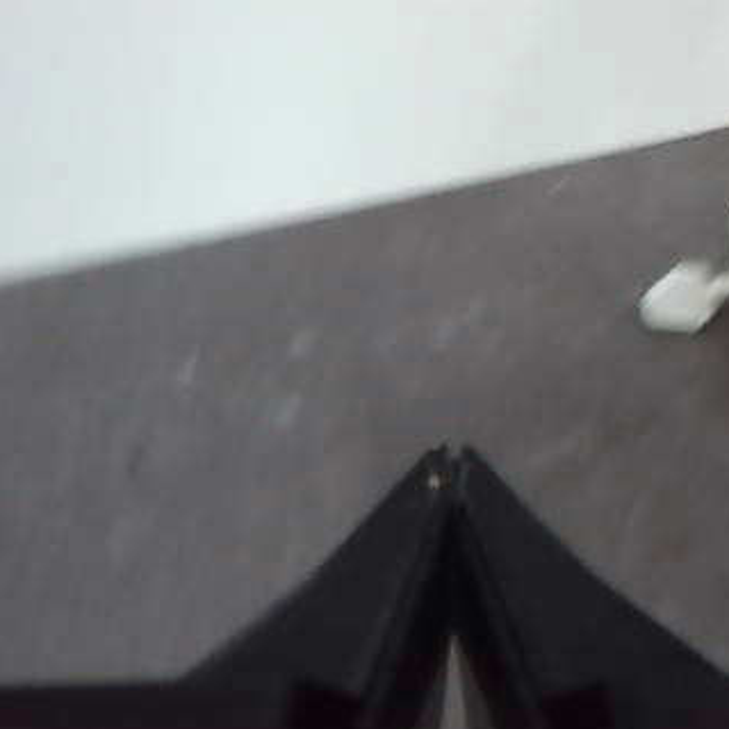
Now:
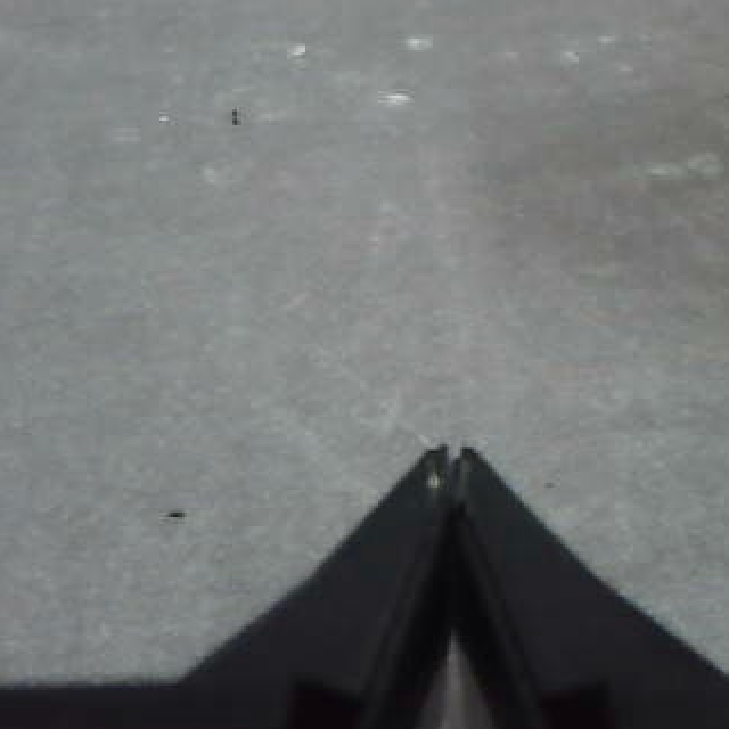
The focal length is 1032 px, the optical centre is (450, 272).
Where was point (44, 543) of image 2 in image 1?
out of view
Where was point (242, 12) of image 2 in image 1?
[127, 338]
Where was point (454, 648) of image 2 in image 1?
on the gripper
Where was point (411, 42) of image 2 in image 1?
[293, 347]
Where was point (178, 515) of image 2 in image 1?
out of view
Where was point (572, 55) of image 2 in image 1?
[444, 337]
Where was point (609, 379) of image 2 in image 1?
hidden
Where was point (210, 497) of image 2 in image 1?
out of view
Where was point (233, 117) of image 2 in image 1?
[132, 466]
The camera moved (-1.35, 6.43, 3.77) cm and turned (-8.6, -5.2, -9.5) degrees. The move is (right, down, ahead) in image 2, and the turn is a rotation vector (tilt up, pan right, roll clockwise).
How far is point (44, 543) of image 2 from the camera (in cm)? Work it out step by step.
In image 1: out of view, so can't triangulate
Depth by eye ≈ 26.1 cm
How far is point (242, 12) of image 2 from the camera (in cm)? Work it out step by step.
In image 1: (127, 338)
Lens distortion: small
Without the rotation = (127, 338) rotated by (8.6, 5.2, 9.5) degrees = (232, 138)
Parallax in y = 138 - 12 = 126 px
Pixels from centre = 138 - 272 = -134 px
Depth = (focal length × move down - pixels from centre × move ahead) / parallax = (1032 × 6.43 - (-134) × 3.77) / 126 = (6635.76 - (-505.18)) / 126 = 7140.94 / 126 = 56.7 cm
